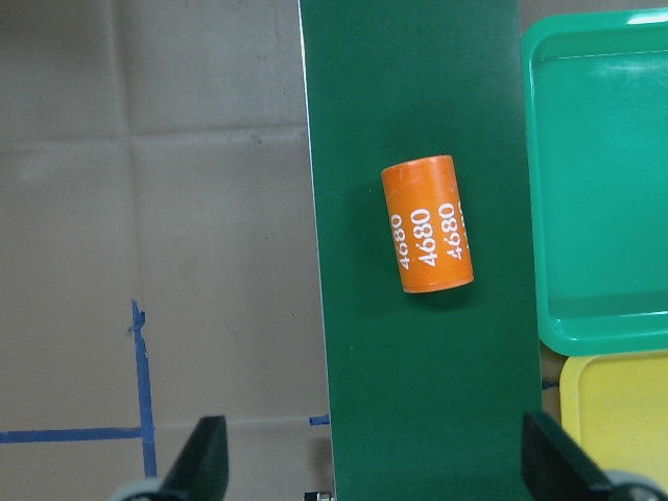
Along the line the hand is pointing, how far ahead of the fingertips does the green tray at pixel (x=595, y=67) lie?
Approx. 9.9 inches.

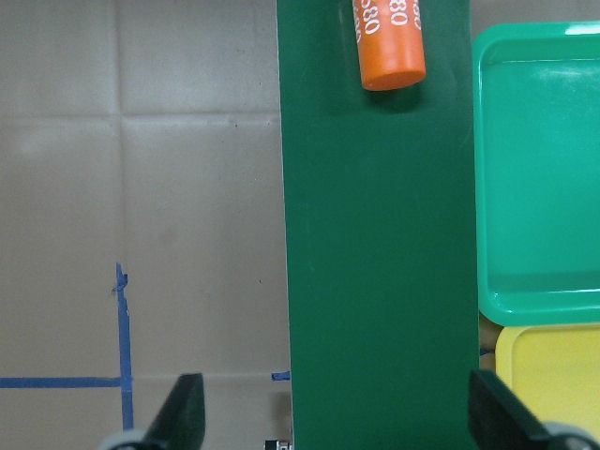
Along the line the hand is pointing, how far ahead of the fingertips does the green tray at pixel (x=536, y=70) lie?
Approx. 10.1 inches.

